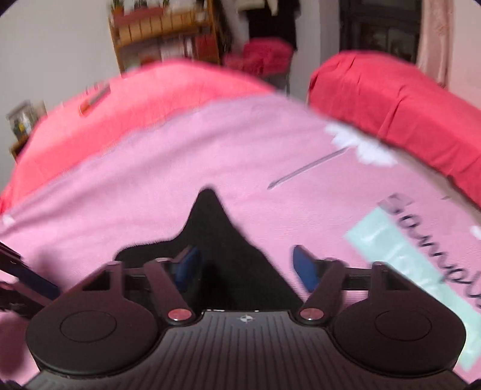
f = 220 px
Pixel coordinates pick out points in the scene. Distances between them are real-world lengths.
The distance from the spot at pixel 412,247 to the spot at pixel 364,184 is 84 millimeters.
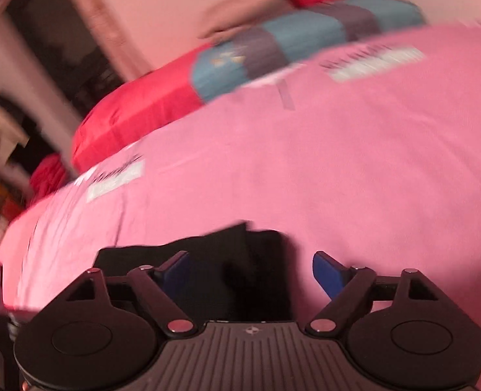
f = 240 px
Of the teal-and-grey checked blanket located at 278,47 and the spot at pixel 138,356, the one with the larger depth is the teal-and-grey checked blanket located at 278,47.
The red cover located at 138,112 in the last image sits 894 millimeters from the camera.
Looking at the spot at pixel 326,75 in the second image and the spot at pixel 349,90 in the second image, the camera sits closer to the spot at pixel 349,90 in the second image.
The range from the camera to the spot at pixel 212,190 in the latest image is 327 millimeters.
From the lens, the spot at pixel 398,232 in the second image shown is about 173 millimeters away.
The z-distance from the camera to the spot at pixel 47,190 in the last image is 1541 millimeters.
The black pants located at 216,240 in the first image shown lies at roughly 170 millimeters from the camera.
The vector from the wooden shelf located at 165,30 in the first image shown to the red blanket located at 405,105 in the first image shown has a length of 1430 millimeters.
